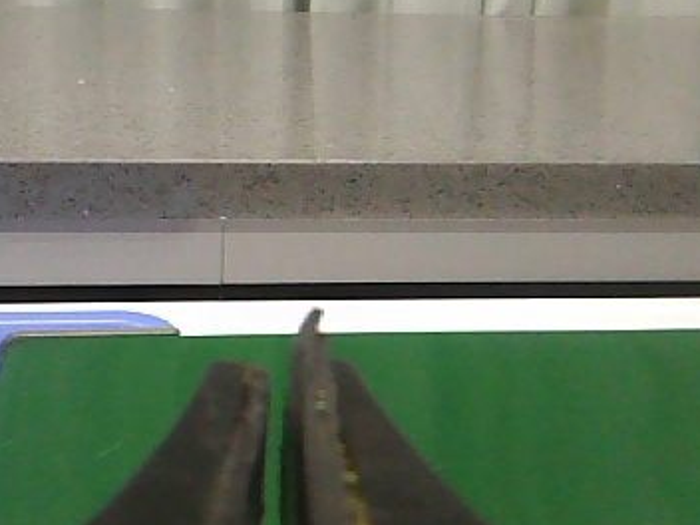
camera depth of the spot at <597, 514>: 0.339 metres.
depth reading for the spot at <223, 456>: 0.086 metres.
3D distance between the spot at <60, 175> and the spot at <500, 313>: 0.282 metres.
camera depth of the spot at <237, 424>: 0.092 metres.
